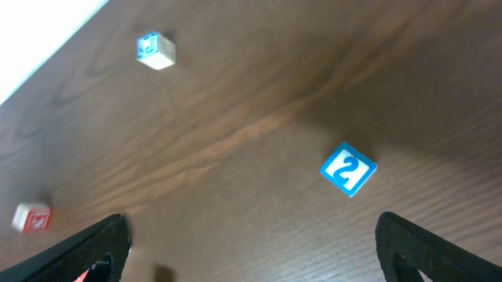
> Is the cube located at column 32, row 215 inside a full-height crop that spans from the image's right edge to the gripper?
no
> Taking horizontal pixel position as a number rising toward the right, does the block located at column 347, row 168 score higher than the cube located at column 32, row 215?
yes
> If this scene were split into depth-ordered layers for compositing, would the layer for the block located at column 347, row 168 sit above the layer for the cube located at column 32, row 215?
yes
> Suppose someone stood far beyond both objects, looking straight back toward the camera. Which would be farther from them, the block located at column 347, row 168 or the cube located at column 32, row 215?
the block
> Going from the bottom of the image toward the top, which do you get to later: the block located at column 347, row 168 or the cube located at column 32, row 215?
the block
